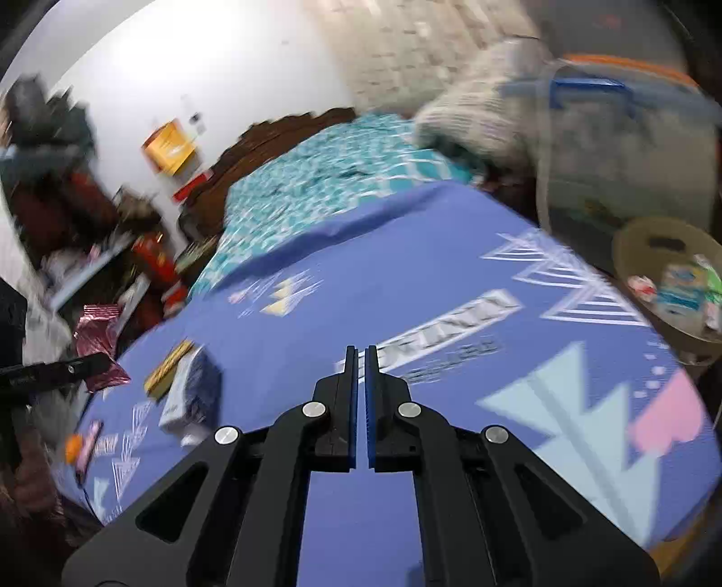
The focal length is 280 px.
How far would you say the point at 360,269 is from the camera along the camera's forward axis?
0.409m

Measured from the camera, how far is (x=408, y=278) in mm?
332

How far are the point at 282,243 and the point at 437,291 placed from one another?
405 millimetres

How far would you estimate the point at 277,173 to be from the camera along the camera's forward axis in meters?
1.818

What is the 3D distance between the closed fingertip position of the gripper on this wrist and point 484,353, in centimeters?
11.9

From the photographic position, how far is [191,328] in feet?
1.745

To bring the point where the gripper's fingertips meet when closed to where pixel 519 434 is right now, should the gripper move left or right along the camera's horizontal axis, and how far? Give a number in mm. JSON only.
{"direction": "right", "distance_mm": 99}

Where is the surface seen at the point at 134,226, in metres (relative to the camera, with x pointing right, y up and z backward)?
(-1.736, 0.484, -1.576)

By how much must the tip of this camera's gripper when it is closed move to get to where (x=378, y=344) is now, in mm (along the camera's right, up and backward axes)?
(16, -15, -133)

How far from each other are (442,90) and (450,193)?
4.108 ft

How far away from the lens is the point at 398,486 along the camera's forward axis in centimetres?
14.5

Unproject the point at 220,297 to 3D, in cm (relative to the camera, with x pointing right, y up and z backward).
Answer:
(-33.5, -1.8, -61.0)

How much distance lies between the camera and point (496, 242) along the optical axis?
0.311 meters

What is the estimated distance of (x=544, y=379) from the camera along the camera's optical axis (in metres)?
0.156

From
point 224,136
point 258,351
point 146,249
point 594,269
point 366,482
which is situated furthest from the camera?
point 224,136

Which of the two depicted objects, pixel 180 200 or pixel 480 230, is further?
pixel 180 200

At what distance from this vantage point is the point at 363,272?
39.5 cm

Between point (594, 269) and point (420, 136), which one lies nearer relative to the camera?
point (594, 269)

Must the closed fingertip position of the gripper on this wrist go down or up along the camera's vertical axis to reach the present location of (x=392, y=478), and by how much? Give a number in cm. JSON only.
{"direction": "down", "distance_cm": 8.7}

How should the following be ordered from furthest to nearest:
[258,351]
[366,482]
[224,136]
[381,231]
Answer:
[224,136]
[381,231]
[258,351]
[366,482]

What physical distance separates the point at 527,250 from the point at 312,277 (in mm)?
333

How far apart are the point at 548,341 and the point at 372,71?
2198 millimetres

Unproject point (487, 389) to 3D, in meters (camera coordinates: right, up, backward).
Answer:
(0.090, -0.071, -0.174)

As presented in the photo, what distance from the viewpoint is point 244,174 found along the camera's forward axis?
198.6 centimetres

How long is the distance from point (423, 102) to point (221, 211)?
173.3 centimetres

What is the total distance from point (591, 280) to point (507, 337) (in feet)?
0.335

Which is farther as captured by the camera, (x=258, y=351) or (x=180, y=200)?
(x=180, y=200)
